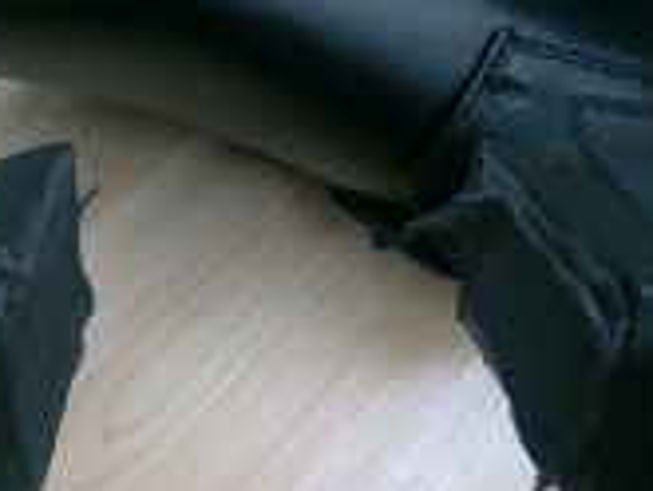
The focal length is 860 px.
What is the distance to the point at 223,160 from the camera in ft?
0.840

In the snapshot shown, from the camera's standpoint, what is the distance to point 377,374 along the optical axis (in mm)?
251

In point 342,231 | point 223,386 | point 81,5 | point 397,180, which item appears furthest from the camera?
point 342,231

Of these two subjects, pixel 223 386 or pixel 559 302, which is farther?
pixel 223 386

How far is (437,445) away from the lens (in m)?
0.250

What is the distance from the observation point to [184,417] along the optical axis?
233 mm

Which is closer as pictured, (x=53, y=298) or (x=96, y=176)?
(x=53, y=298)

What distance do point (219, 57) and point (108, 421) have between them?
108 millimetres

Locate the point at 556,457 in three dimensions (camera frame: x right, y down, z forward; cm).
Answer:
(2.3, 2.2, 9.3)

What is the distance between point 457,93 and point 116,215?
0.357 ft

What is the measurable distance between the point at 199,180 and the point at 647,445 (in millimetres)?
184

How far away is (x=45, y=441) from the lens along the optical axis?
0.286ft

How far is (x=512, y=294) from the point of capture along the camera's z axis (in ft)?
0.328

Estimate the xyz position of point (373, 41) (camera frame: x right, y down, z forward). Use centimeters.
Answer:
(0.9, -4.2, 17.6)

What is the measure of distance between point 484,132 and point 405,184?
0.073 feet

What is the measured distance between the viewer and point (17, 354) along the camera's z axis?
0.078 m

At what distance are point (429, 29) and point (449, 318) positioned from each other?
0.107m

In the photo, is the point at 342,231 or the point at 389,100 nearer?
the point at 389,100

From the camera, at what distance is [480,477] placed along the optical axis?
9.88 inches

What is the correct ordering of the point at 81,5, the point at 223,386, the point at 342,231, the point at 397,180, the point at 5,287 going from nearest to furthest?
1. the point at 5,287
2. the point at 81,5
3. the point at 397,180
4. the point at 223,386
5. the point at 342,231

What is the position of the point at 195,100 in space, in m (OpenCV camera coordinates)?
(-0.029, -0.032, 0.186)

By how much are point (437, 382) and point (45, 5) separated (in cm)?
15.3

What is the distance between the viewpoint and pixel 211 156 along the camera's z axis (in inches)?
10.05
